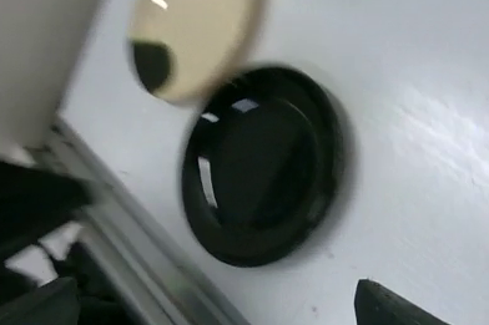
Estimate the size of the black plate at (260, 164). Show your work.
Physical size ≈ 14.9 cm
Edge pixels: (216, 258), (307, 76)
Size in the image = sqrt((307 - 216)^2 + (258 - 76)^2) = 203 px
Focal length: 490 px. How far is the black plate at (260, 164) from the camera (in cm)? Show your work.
Distance from the camera = focal length * physical size / size in the image = 490 * 14.9 / 203 = 36.0 cm
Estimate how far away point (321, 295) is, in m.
0.332
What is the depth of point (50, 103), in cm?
62.3
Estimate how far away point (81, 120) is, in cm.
55.3
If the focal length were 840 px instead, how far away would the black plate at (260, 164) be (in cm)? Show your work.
Distance from the camera = focal length * physical size / size in the image = 840 * 14.9 / 203 = 61.7 cm
